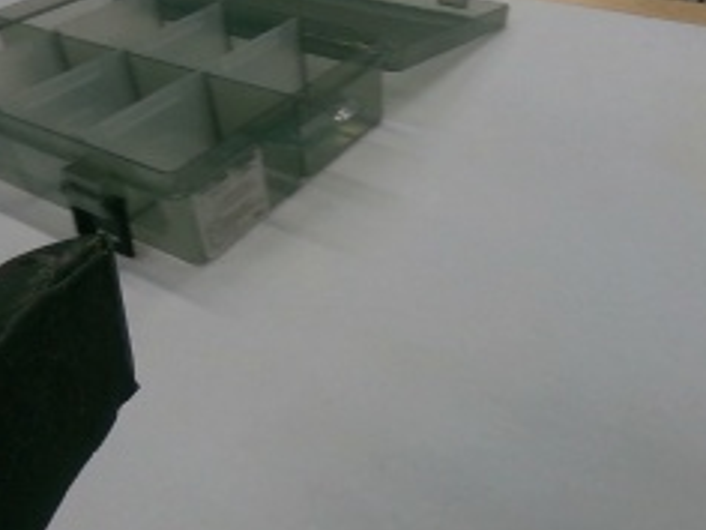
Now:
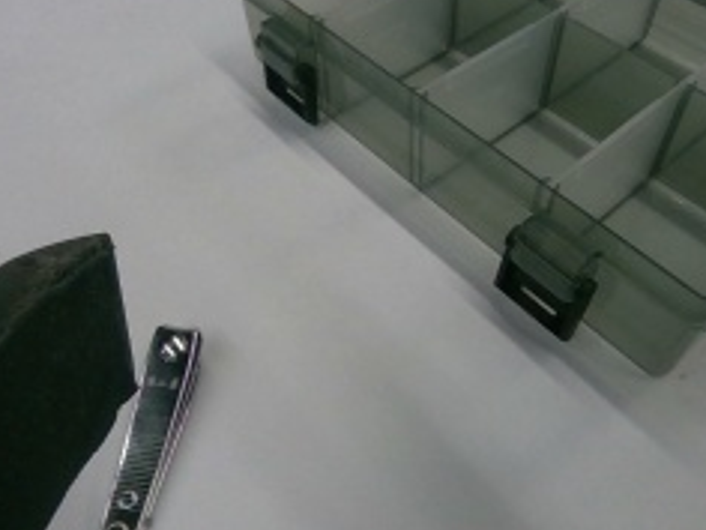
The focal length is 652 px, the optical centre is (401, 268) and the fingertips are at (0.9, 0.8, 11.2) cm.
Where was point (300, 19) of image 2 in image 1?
out of view
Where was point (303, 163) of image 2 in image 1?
out of view
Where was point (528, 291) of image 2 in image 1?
[101, 231]
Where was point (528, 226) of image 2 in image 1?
[70, 173]
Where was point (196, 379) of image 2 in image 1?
out of view
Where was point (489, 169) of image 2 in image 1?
[41, 144]
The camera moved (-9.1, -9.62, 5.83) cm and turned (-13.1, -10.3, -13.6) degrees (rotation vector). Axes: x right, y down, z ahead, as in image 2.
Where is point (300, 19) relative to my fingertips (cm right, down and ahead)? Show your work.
Same point in image 1: out of view, so can't triangulate
Depth ≈ 20.8 cm
Right of the camera = (x − centre x) × depth ÷ focal length = (300 − 401) × 20.8 ÷ 652 = -3.2 cm
Down from the camera = (y − centre y) × depth ÷ focal length = (19 − 268) × 20.8 ÷ 652 = -7.9 cm
Offset = (right, down, depth) − fingertips = (-3.2, -7.9, 20.8) − (0.9, 0.8, 11.2) = (-4.1, -8.7, 9.6) cm
Would the fingertips close on that exact spot? no
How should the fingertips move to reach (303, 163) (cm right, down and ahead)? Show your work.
Same point in image 1: out of view, so can't triangulate
Depth ≈ 22.5 cm
Right of the camera = (x − centre x) × depth ÷ focal length = (303 − 401) × 22.5 ÷ 652 = -3.4 cm
Down from the camera = (y − centre y) × depth ÷ focal length = (163 − 268) × 22.5 ÷ 652 = -3.6 cm
Offset = (right, down, depth) − fingertips = (-3.4, -3.6, 22.5) − (0.9, 0.8, 11.2) = (-4.3, -4.4, 11.3) cm
Would the fingertips close on that exact spot? no
